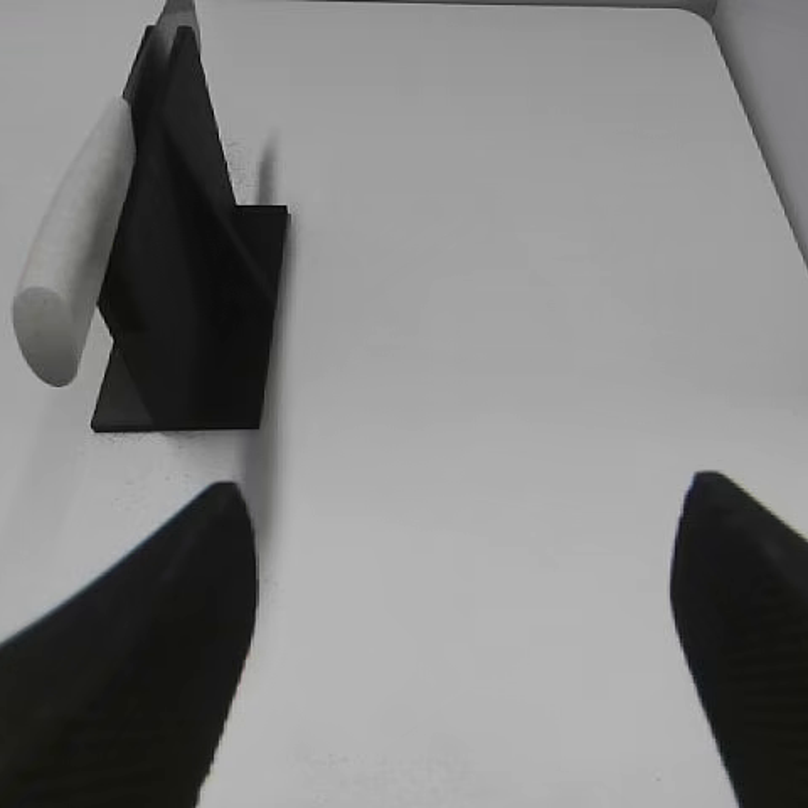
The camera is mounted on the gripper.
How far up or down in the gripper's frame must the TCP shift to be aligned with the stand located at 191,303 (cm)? down: 6.2 cm
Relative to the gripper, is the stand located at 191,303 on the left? yes
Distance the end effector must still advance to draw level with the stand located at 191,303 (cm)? 28.3 cm
